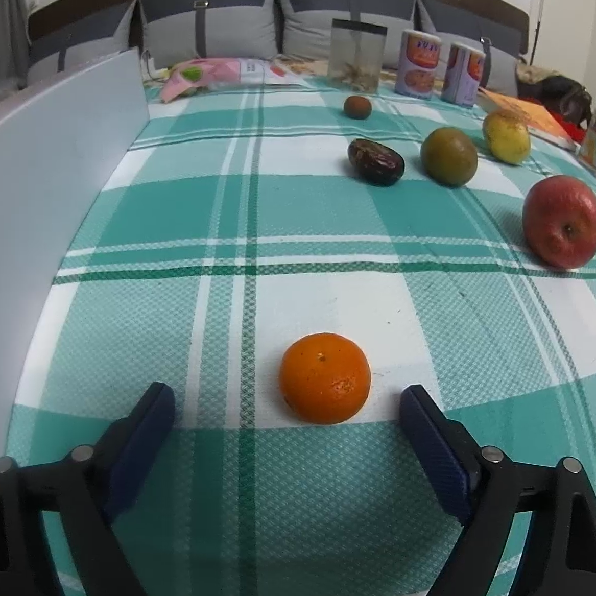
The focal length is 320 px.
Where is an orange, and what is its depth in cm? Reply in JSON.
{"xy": [324, 379], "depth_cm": 10.0}
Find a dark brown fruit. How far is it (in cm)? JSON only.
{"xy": [378, 164], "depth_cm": 19.7}
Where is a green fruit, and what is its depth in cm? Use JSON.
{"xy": [449, 155], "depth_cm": 19.6}
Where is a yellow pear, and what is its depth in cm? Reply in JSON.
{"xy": [506, 132], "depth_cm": 23.6}
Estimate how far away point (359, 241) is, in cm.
17.3
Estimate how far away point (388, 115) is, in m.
0.320
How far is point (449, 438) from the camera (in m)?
0.076
